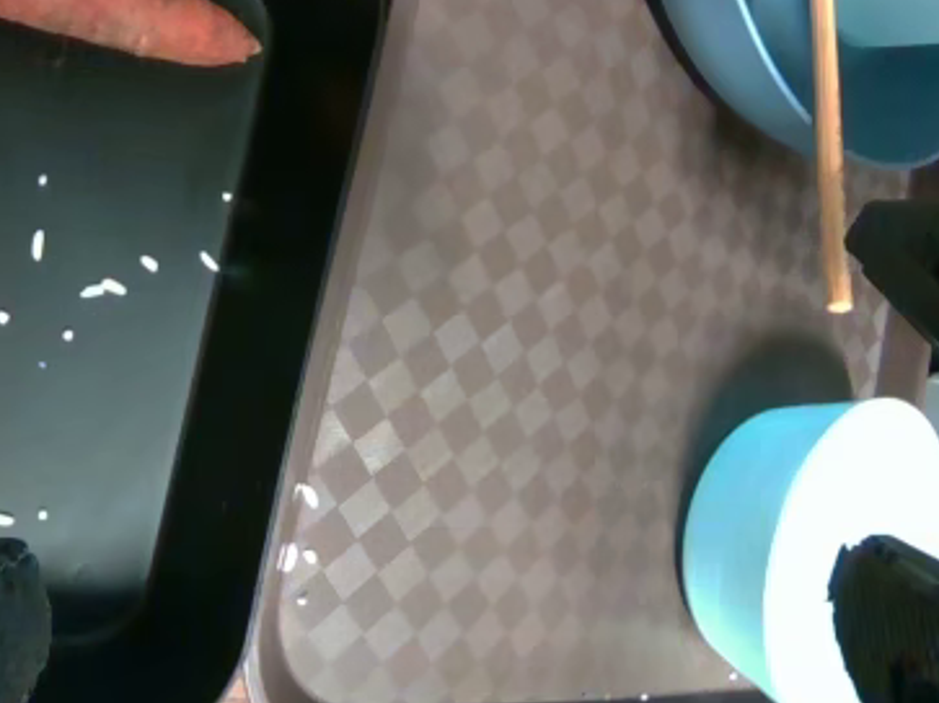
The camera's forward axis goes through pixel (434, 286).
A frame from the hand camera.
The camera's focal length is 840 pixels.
> Find the displacement vector from the gripper fingertips to the light blue cup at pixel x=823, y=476, in cm, with components along the camera axes, x forward, y left, z up.
(17.9, -12.8, -2.9)
